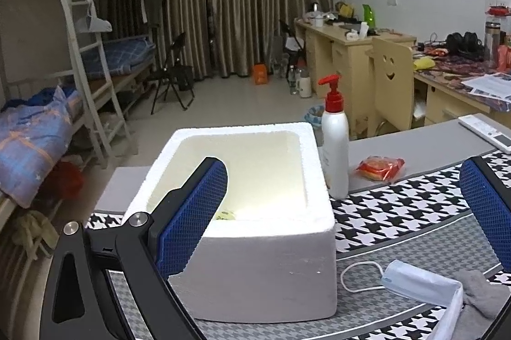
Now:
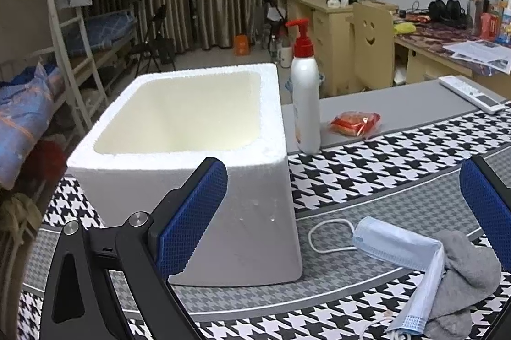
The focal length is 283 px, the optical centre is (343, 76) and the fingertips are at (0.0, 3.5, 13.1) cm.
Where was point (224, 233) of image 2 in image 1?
[267, 275]
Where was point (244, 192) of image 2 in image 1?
[296, 251]
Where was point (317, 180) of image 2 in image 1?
[346, 225]
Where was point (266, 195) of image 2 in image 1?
[317, 254]
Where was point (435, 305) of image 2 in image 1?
[454, 336]
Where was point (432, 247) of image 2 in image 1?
[453, 287]
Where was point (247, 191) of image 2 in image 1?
[299, 251]
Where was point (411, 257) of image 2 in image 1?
[434, 295]
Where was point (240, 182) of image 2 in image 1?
[293, 244]
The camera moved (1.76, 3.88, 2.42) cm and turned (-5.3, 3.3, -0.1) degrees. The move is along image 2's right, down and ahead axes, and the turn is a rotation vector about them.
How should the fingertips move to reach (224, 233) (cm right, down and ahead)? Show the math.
In image 1: (267, 275)
Lens distortion: too large to triangulate
Depth ≈ 16.7 cm
Right of the camera ≈ -8.5 cm
Down from the camera ≈ 11.2 cm
Offset = (right, down, depth) − fingertips = (-8.5, 11.2, 16.7) − (0.0, 3.5, 13.1) = (-8.5, 7.7, 3.6) cm
Between the fingers? no
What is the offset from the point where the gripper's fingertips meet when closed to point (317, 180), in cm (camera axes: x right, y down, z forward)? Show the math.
In image 1: (346, 225)
Lens distortion: too large to triangulate
Depth ≈ 35.8 cm
Right of the camera ≈ -3.4 cm
Down from the camera ≈ 13.9 cm
Offset = (right, down, depth) − fingertips = (-3.4, 13.9, 35.8) − (0.0, 3.5, 13.1) = (-3.4, 10.4, 22.7) cm
Between the fingers? no
